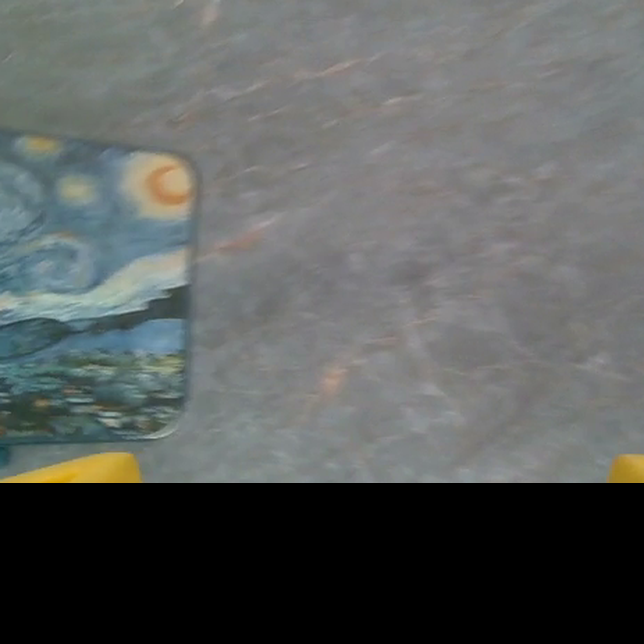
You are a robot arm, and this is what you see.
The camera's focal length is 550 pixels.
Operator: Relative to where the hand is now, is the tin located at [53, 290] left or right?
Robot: left
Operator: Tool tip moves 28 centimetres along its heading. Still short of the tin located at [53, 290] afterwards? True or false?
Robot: false
